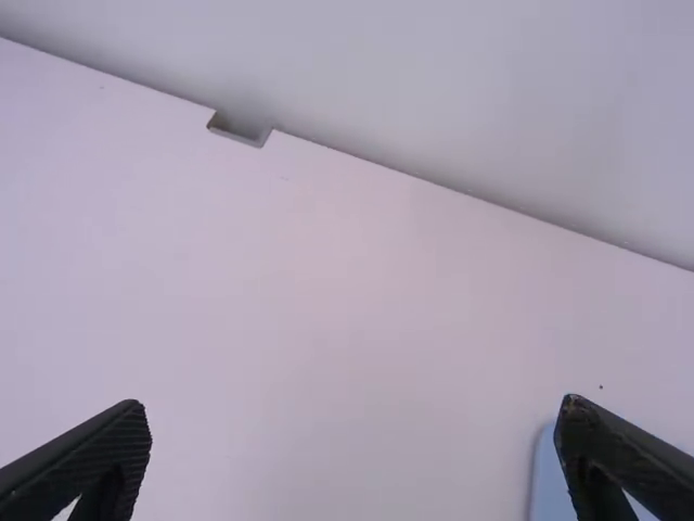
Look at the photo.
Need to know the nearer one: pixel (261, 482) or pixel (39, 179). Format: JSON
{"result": "pixel (261, 482)"}
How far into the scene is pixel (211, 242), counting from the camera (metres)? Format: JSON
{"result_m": 0.386}
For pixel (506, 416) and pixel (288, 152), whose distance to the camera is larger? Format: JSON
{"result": "pixel (288, 152)"}
